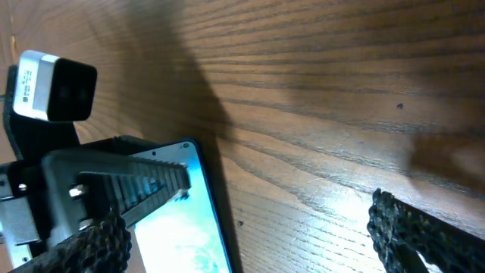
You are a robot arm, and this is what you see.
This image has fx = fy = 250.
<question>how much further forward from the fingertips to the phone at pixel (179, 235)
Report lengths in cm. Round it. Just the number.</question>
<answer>8</answer>
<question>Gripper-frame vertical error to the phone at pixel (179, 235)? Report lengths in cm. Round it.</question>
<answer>9 down</answer>
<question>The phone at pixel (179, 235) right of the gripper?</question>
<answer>no</answer>
